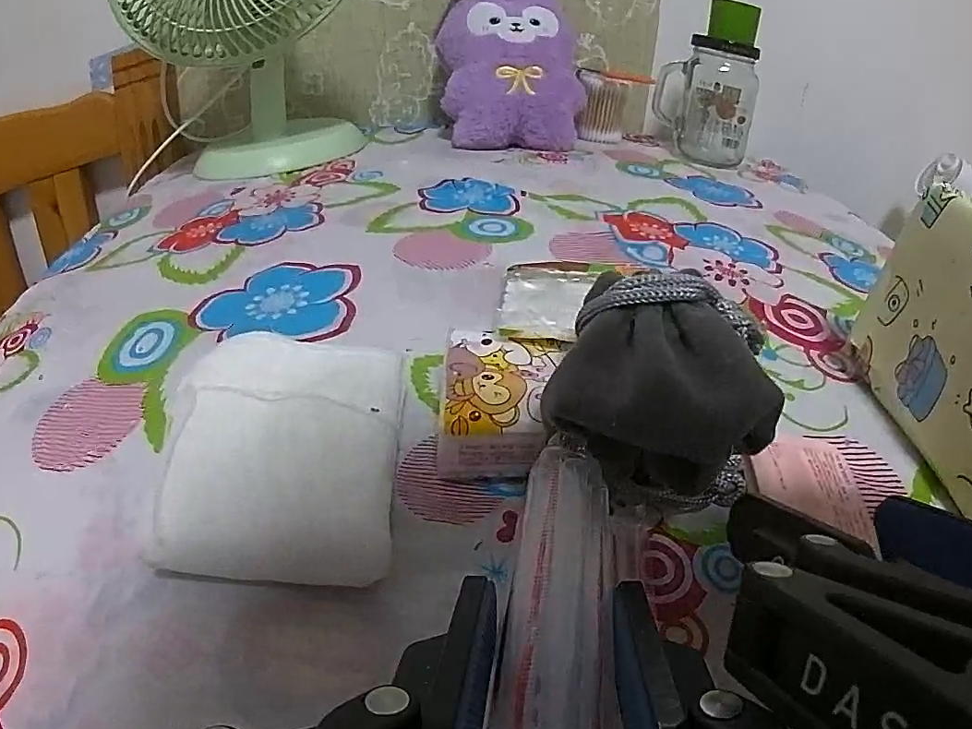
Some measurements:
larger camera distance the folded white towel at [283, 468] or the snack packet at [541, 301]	The snack packet.
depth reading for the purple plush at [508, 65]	440 mm.
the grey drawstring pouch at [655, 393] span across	56 mm.
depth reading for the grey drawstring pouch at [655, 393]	126 mm.
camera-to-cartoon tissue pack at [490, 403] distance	159 mm.
